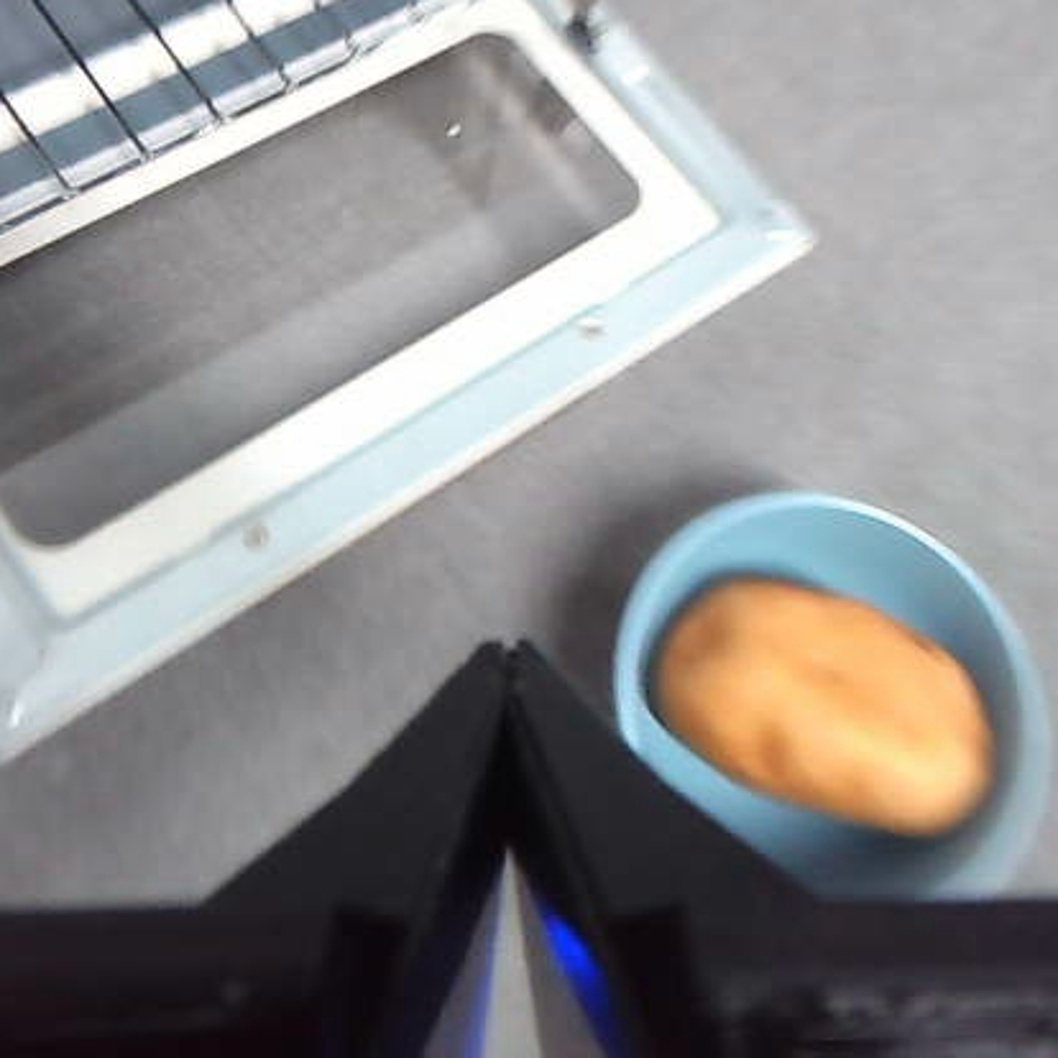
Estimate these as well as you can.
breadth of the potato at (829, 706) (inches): 2.3
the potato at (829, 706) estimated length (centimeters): 9.4
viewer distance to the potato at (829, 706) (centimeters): 31.8
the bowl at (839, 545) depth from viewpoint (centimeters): 35.3
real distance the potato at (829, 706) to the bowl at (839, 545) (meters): 0.056
